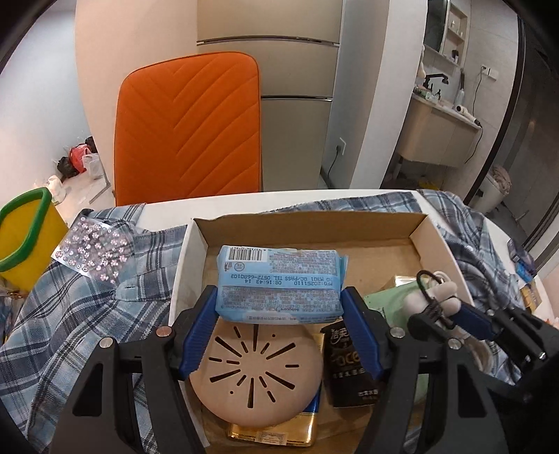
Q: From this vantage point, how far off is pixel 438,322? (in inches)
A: Maybe 4.2 inches.
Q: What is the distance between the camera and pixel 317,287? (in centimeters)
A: Somewhere near 11.0 centimeters.
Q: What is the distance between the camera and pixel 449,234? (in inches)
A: Depth: 9.5 inches.
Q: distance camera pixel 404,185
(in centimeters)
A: Looks like 162.1 centimeters.
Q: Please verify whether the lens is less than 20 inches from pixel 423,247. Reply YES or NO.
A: YES
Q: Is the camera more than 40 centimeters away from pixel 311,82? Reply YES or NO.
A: YES
